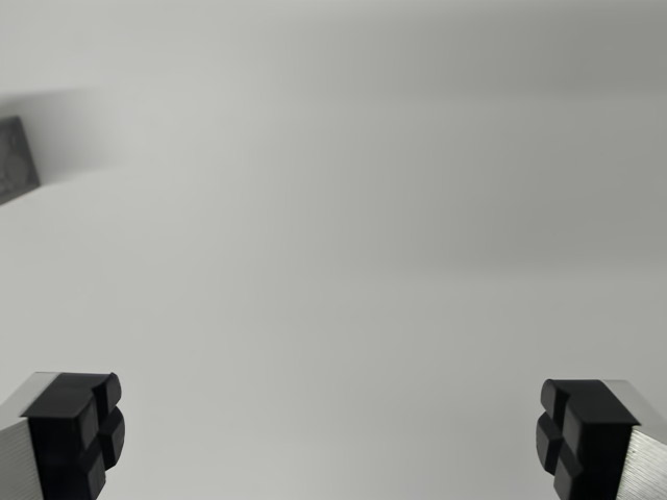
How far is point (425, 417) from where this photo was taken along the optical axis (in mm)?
465

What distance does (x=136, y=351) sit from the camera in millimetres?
442

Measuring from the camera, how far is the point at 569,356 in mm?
445

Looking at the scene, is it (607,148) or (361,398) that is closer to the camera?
(607,148)

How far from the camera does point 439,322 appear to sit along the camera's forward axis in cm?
43.4

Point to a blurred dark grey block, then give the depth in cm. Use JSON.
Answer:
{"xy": [15, 157], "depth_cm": 37.0}

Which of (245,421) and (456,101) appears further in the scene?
(245,421)

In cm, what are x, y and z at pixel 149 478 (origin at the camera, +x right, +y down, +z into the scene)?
(-17.6, 20.8, 48.6)

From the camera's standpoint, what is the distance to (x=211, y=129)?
0.38 m

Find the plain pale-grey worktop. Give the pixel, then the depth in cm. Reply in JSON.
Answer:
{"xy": [344, 260], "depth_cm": 41.6}

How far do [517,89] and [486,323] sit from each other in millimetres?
184

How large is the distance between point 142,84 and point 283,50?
0.10 metres

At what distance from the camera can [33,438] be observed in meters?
0.09

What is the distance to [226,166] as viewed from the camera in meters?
0.39

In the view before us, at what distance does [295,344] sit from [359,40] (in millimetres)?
241

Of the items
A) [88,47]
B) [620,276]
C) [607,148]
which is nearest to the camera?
[88,47]

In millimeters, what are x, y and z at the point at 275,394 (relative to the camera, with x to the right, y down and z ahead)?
(-57, 124, 457)

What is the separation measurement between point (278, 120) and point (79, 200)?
16.3cm

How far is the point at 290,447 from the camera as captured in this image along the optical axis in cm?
47.6
